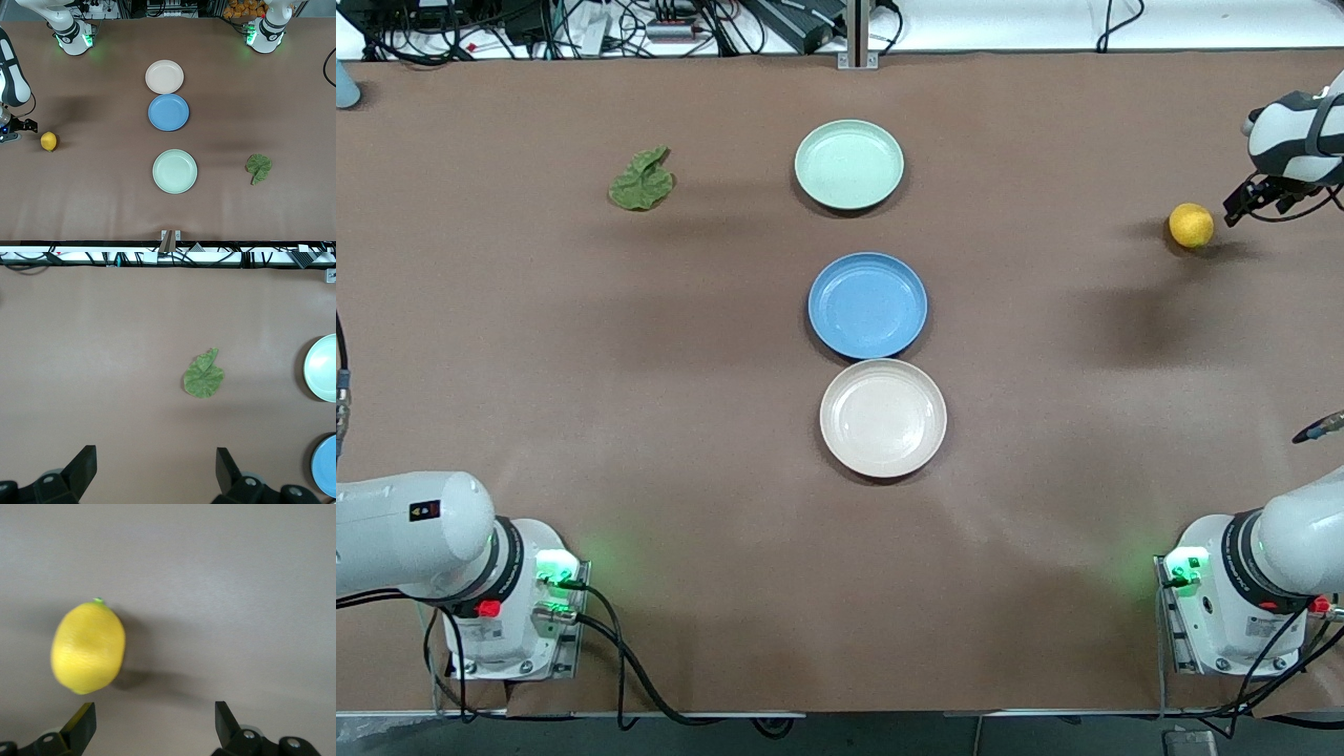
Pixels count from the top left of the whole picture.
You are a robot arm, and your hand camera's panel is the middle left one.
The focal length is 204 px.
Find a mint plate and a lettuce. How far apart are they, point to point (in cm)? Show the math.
Mint plate: at (323, 368), depth ≈ 60.4 cm
Lettuce: at (203, 376), depth ≈ 58.7 cm
Difference across the image ≈ 36.5 cm
Depth difference = 60.4 - 58.7 = 1.7 cm
Distance = √(difference across the image² + depth difference²) = √(36.5² + 1.7²) = 36.5 cm
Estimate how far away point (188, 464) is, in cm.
59.8
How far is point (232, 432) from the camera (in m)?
0.602
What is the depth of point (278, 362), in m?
0.604
